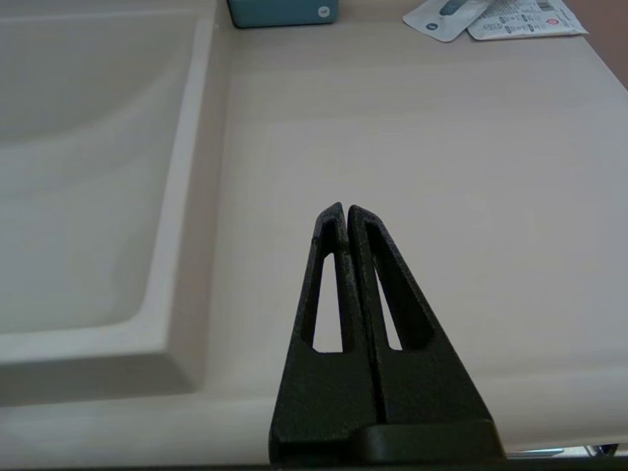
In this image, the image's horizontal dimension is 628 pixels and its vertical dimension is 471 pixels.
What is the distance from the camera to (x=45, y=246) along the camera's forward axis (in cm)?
35.6

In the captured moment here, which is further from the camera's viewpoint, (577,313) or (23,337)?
(577,313)

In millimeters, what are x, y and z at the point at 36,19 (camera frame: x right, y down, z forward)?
(-253, -198, 382)

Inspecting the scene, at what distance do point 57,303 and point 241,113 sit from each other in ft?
0.716

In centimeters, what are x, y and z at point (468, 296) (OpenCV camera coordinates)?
(10.1, 4.0, 27.2)

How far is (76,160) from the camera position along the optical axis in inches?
16.53

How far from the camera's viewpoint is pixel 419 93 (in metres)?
0.394

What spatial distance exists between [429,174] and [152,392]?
0.250m

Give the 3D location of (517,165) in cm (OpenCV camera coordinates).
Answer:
(16.6, -5.7, 33.8)

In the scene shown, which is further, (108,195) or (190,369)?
(108,195)

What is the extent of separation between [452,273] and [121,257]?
25.0 cm

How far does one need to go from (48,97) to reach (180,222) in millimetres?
288

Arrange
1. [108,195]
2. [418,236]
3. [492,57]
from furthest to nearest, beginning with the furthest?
[492,57] > [108,195] > [418,236]

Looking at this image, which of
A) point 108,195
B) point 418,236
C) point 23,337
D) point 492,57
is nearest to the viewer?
point 23,337

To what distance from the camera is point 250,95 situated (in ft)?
1.310

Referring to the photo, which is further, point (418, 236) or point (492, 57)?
point (492, 57)

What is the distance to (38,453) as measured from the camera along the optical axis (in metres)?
0.228

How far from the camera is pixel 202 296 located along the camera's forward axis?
0.265 m

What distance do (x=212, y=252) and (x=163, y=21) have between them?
0.790ft

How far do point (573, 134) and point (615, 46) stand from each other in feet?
1.146

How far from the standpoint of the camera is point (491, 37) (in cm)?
43.5

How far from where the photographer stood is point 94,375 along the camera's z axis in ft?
0.713

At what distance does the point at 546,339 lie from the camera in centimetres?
25.4
